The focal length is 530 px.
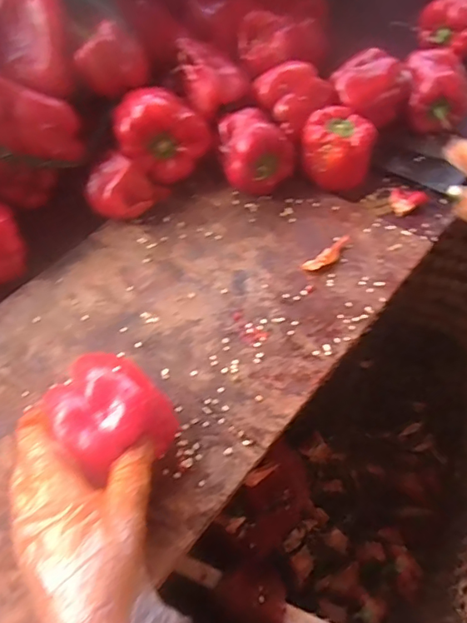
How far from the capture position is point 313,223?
57.2cm

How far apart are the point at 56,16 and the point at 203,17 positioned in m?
0.189

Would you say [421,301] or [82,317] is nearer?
[82,317]

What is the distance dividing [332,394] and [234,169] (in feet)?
1.374

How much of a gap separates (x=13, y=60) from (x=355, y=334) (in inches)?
17.44

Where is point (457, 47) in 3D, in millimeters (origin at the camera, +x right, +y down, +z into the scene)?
(302, -356, 698)

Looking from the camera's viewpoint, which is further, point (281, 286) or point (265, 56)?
point (265, 56)

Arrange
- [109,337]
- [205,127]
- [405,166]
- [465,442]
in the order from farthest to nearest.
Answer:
[465,442] > [405,166] > [205,127] > [109,337]

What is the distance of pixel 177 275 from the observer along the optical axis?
1.772 ft

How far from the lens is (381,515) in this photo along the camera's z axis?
0.724m

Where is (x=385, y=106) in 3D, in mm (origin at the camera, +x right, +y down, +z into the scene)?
(178, -241, 612)

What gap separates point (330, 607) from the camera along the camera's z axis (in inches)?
25.62

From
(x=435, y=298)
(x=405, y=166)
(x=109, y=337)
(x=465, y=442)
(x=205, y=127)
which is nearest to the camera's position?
(x=109, y=337)

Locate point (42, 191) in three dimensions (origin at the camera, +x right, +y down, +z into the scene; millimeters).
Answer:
(-217, -136, 606)

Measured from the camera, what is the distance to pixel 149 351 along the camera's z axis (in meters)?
0.492

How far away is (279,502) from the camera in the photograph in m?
0.532

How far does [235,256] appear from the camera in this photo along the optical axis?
55.1cm

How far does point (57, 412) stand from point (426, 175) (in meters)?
0.465

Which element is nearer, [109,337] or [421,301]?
[109,337]

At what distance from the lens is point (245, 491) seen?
53.5 cm

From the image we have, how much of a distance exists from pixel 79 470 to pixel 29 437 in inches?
1.84

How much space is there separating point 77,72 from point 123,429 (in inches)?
14.86

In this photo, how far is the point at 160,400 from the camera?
39.9 centimetres
